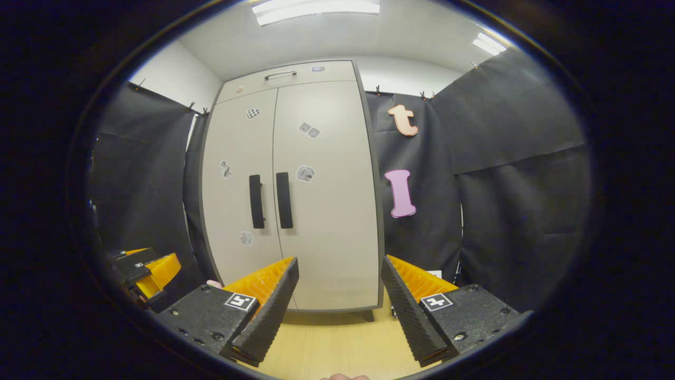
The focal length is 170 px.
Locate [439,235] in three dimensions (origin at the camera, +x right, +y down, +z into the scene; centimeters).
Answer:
(67.0, 31.3, 94.6)

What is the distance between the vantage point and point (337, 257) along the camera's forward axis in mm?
419

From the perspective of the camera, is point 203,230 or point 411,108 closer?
point 203,230

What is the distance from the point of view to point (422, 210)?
95.6cm

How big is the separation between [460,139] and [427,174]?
372 mm

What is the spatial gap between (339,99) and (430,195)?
84.9cm

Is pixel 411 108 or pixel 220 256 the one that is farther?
pixel 411 108

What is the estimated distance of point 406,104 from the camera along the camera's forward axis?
999 millimetres

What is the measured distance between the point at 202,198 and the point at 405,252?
109.1 centimetres

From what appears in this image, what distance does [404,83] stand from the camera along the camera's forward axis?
1.011m

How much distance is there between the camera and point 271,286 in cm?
9.4

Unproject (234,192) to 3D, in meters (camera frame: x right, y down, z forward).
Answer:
(-0.292, -0.005, 0.409)

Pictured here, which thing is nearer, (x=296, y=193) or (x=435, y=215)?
(x=296, y=193)

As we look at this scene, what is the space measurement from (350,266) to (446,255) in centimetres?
93.9

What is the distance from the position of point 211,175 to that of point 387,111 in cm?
110.3

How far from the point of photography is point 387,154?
0.972m

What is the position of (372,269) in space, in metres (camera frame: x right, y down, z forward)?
(0.094, 0.238, 0.422)

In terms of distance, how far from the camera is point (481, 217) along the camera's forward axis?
2.525 feet

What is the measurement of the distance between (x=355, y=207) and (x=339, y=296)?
31.7cm

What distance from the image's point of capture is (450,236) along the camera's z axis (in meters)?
0.941

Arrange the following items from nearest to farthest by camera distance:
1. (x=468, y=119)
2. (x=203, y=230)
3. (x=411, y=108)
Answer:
(x=203, y=230)
(x=468, y=119)
(x=411, y=108)

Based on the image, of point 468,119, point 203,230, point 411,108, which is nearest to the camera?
point 203,230

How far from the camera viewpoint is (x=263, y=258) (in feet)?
1.368
